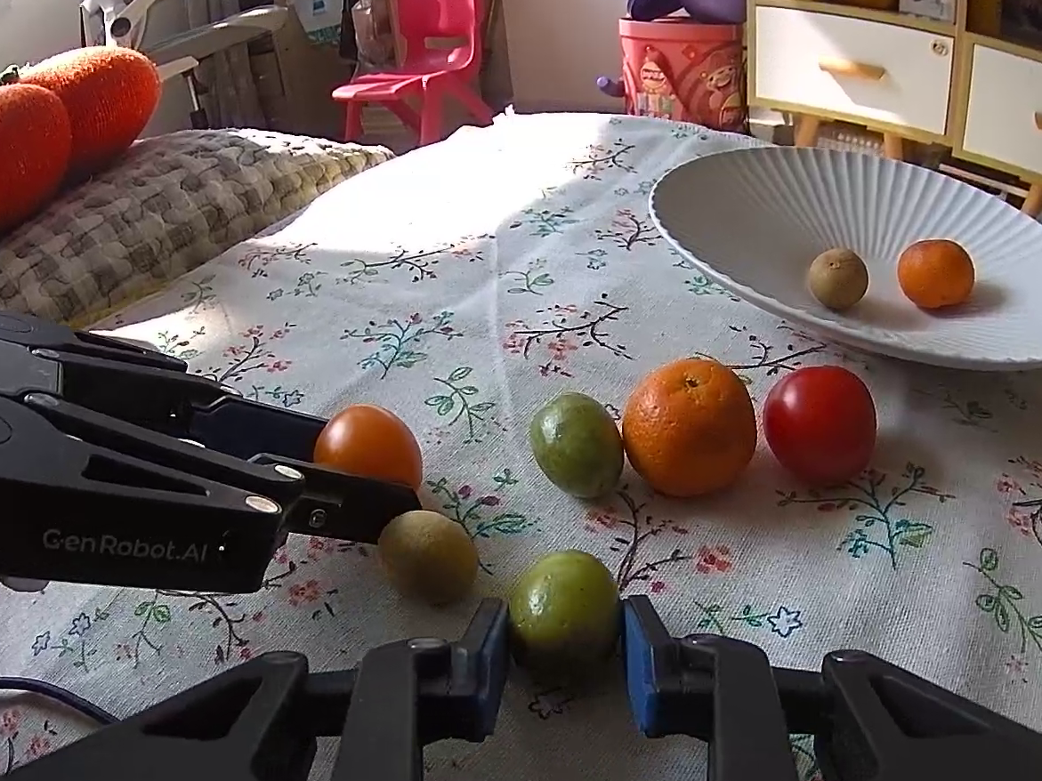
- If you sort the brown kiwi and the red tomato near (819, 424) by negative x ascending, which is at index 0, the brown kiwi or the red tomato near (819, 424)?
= the red tomato
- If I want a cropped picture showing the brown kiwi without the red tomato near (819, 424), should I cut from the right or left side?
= right
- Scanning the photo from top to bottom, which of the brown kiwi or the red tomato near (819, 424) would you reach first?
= the red tomato
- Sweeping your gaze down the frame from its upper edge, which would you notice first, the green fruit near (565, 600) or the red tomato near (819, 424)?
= the red tomato
